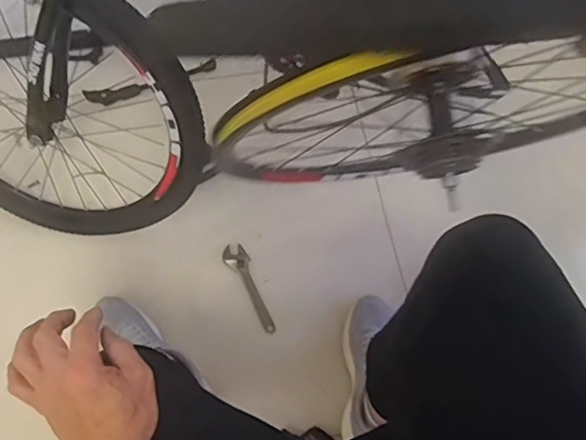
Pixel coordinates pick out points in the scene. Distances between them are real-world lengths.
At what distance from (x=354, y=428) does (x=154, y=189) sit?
21.76 inches

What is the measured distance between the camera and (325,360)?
3.562 ft

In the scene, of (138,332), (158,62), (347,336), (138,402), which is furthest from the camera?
(347,336)

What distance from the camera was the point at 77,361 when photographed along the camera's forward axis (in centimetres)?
44.9

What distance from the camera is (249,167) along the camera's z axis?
695 millimetres

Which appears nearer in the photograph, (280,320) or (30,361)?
(30,361)

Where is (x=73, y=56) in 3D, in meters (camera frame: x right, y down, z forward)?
(-0.502, -0.366, 1.299)

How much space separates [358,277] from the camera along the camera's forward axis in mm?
1154

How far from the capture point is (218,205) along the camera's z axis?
1159 mm

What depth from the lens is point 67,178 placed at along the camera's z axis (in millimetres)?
1049

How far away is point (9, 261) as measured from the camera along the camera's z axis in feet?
3.382

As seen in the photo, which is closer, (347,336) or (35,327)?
(35,327)

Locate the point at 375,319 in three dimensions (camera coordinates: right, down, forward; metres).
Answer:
(0.145, 0.187, 1.072)

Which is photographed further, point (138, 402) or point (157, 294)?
point (157, 294)

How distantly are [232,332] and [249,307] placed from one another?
0.199 ft

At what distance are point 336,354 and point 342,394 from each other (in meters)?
0.077

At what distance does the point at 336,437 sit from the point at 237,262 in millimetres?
380

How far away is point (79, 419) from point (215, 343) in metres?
0.623

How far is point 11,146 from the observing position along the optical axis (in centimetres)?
115.4

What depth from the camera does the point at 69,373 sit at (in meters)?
0.445

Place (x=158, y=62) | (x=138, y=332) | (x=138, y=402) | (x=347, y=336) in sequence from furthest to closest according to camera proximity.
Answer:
(x=347, y=336)
(x=138, y=332)
(x=158, y=62)
(x=138, y=402)

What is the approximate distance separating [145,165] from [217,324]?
328 mm

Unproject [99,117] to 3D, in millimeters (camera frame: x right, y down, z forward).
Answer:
(-329, -169, 956)
